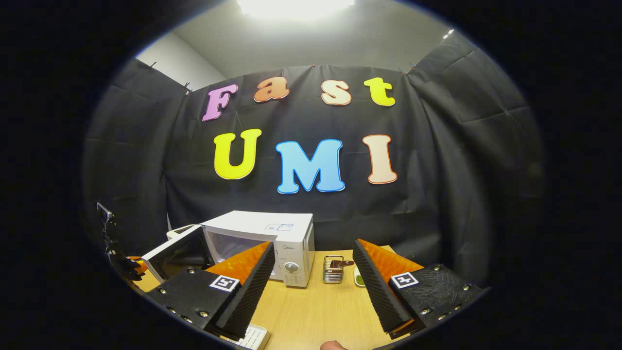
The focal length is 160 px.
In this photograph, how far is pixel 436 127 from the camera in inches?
26.54

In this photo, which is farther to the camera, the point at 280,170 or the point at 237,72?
the point at 237,72

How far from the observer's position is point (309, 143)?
80.7cm

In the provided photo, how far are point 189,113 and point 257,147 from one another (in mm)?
758

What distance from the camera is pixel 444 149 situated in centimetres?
63.9

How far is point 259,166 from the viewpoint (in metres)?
0.801

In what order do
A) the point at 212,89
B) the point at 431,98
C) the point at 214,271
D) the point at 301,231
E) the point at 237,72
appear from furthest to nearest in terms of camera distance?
1. the point at 237,72
2. the point at 212,89
3. the point at 431,98
4. the point at 301,231
5. the point at 214,271

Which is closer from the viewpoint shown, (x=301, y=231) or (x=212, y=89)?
(x=301, y=231)

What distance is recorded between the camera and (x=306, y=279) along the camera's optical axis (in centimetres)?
41.5

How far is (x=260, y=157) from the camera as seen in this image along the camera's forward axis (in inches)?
31.68

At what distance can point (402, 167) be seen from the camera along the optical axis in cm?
77.7

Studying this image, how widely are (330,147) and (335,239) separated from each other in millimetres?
552

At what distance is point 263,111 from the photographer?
2.710ft

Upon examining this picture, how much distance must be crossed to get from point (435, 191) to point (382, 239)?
0.449m

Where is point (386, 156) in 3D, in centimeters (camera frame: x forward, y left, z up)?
(79.1, -40.2, 13.6)

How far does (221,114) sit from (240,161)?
424 mm

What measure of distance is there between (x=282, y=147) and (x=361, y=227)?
0.642 m

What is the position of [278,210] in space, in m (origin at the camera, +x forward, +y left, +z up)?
(0.784, 0.182, -0.191)

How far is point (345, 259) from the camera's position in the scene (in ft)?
2.043

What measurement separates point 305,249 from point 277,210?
38.6 cm

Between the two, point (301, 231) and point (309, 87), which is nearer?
point (301, 231)

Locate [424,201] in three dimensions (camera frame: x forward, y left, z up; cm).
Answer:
(73.6, -64.7, -15.2)

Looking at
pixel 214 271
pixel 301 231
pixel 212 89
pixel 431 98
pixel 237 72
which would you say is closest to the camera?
pixel 214 271
